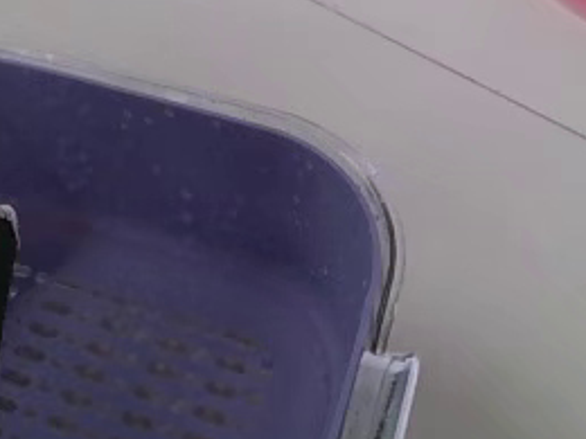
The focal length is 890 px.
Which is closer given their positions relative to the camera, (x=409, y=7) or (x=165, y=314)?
(x=165, y=314)

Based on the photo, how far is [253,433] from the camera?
0.732 ft

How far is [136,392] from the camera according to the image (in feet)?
0.748

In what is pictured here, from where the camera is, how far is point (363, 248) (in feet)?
0.656

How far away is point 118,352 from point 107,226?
3.6 centimetres

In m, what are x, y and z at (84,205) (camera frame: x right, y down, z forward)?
(-0.058, -0.004, 0.242)

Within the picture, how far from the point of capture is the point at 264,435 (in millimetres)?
223

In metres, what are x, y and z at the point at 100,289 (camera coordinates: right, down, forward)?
(-0.053, 0.019, 0.242)

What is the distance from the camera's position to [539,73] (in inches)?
13.17

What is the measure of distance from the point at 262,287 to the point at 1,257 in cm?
14.9

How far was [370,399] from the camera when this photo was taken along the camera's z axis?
0.158 m

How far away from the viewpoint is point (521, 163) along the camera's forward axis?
30.5 cm

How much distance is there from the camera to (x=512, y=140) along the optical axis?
312 millimetres

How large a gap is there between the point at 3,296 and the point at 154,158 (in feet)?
0.432

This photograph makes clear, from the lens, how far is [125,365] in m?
0.232

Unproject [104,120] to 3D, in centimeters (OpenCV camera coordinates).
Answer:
(-4.7, -2.5, 21.9)

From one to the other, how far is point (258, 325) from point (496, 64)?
0.518ft

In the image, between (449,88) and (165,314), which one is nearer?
(165,314)

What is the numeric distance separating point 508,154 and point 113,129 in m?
0.148
